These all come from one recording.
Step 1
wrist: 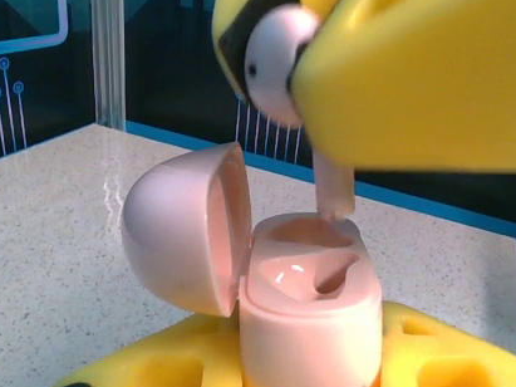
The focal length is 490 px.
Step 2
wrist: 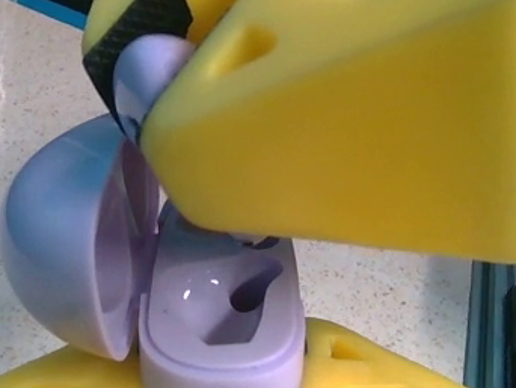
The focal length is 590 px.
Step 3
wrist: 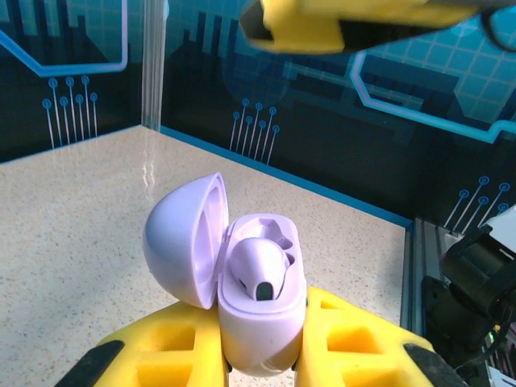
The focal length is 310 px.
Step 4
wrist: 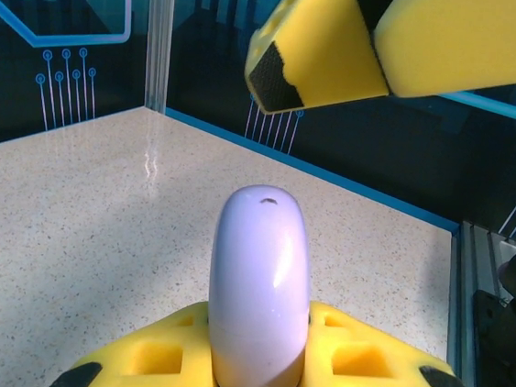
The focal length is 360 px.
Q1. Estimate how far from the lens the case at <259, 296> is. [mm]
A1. 62

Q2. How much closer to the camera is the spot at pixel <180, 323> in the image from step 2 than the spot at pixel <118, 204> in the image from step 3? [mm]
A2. 457

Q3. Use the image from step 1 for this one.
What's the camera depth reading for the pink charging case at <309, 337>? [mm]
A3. 61

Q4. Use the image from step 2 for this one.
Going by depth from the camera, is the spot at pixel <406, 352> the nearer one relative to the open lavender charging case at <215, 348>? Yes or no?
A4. no

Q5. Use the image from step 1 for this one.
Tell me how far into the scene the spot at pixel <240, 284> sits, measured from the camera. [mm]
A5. 69

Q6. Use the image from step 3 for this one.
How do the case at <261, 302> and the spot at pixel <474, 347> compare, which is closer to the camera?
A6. case at <261, 302>

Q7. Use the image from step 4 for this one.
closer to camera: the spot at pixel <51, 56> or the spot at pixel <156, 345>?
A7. spot at pixel <156, 345>

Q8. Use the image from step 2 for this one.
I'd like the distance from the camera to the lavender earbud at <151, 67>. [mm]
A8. 61

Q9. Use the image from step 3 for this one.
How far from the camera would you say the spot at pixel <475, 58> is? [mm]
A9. 551

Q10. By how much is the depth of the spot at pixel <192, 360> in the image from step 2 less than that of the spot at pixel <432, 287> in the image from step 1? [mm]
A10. 462

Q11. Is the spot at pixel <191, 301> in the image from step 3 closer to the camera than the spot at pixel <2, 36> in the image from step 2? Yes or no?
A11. yes

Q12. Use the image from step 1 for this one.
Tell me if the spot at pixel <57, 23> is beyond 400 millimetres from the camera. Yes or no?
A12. yes

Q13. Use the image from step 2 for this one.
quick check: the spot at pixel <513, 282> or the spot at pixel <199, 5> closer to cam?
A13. spot at pixel <199, 5>

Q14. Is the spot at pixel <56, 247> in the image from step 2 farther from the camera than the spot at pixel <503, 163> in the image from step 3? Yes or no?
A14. no

